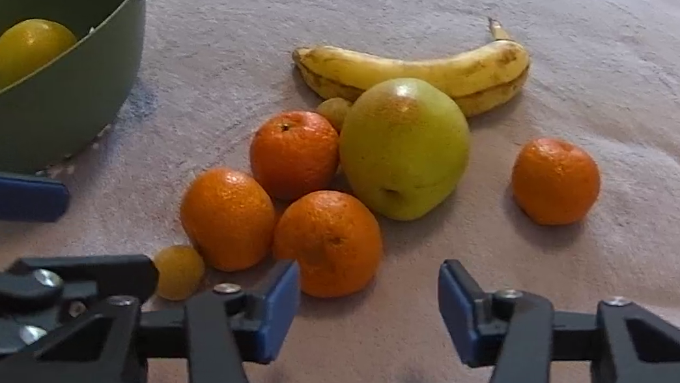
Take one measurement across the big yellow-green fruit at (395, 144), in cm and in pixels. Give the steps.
Physical size ~ 6.2 cm
Opposite edges: (346, 117), (459, 179)
Size in the image = sqrt((459 - 346)**2 + (179 - 117)**2) = 129 px
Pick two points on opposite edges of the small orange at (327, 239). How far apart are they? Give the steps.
Physical size ~ 4.7 cm
Opposite edges: (297, 201), (364, 287)
Size in the image = sqrt((364 - 297)**2 + (287 - 201)**2) = 109 px
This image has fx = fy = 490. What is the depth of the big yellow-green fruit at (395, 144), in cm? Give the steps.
Distance from the camera = focal length * physical size / size in the image = 490 * 6.2 / 129 = 23.6 cm
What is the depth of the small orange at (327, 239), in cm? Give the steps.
Distance from the camera = focal length * physical size / size in the image = 490 * 4.7 / 109 = 21.1 cm
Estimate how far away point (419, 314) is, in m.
0.21
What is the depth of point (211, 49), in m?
0.33
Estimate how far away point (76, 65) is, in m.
0.21
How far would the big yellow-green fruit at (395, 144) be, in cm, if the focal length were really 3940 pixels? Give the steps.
Distance from the camera = focal length * physical size / size in the image = 3940 * 6.2 / 129 = 189.4 cm
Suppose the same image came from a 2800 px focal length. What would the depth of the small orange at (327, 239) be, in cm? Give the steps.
Distance from the camera = focal length * physical size / size in the image = 2800 * 4.7 / 109 = 120.7 cm
